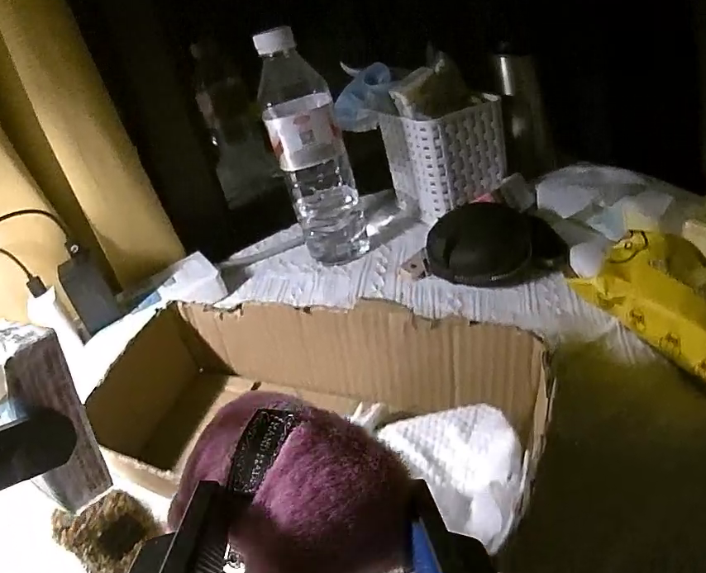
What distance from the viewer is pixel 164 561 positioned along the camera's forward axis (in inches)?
3.05

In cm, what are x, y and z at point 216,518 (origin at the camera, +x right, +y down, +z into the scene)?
(-3.0, 5.1, 10.1)

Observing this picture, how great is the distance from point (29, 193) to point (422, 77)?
0.37m

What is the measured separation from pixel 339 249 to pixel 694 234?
0.31 m

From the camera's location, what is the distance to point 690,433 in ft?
0.82

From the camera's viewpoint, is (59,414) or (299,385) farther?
(299,385)

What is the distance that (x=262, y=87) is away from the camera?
40.5cm

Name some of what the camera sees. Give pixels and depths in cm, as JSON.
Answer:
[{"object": "fuzzy purple pouch", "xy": [308, 505], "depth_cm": 10.3}]

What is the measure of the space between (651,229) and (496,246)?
0.450ft

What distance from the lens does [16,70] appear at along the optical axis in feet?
1.06

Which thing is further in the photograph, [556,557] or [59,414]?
[556,557]

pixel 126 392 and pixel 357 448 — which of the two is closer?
pixel 357 448

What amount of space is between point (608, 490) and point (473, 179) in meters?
0.33

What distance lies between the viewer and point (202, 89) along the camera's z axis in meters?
0.53

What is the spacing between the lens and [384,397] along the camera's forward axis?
1.047 ft

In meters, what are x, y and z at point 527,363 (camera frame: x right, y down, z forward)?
(0.094, 0.039, 0.261)

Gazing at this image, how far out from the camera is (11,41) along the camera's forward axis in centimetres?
30.2

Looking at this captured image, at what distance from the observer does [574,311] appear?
363 millimetres
